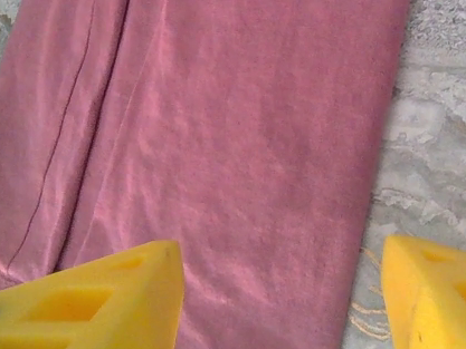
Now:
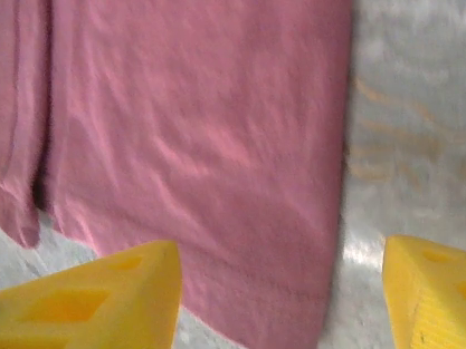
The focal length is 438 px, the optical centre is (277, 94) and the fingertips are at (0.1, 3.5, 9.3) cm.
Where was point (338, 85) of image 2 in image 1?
[352, 254]
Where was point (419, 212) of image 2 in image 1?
out of view
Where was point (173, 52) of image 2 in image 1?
[211, 191]
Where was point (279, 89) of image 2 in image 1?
[303, 247]
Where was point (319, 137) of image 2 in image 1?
[331, 295]
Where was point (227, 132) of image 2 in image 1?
[250, 271]
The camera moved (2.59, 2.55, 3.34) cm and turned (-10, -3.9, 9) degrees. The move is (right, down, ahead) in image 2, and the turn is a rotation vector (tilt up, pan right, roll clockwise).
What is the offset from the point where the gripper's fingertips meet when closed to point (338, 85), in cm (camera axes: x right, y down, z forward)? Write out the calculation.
Same point in image 1: (352, 254)
Lens distortion: small
Corrected for the turn = (352, 254) rotated by (10, 3.9, -9) degrees = (397, 158)
Parallax in y = 158 - 85 = 73 px
Pixels from centre = 158 - 94 = 64 px
Depth = (focal length * move down - pixels from centre * move ahead) / parallax = (438 * 2.55 - 64 * 3.34) / 73 = (1116.9 - 213.76) / 73 = 903.14 / 73 = 12.4 cm
Right of the camera = (x - centre x) * depth / focal length = (338 - 277) * 12.4 / 438 = 1.7 cm
Down from the camera = (y - centre y) * depth / focal length = (85 - 94) * 12.4 / 438 = -0.3 cm
From the fingertips = (right, down, depth) - fingertips = (1.7, -0.3, 12.4) - (0.1, 3.5, 9.3) = (1.6, -3.8, 3.1) cm
Between the fingers? no
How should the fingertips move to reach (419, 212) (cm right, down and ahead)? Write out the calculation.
Same point in image 1: out of view, so can't triangulate
Depth by eye: about 11.1 cm
Right of the camera = (x - centre x) * depth / focal length = (419 - 277) * 11.1 / 438 = 3.6 cm
Down from the camera = (y - centre y) * depth / focal length = (212 - 94) * 11.1 / 438 = 3.0 cm
From the fingertips = (right, down, depth) - fingertips = (3.6, 3.0, 11.1) - (0.1, 3.5, 9.3) = (3.5, -0.5, 1.8) cm
Between the fingers? no
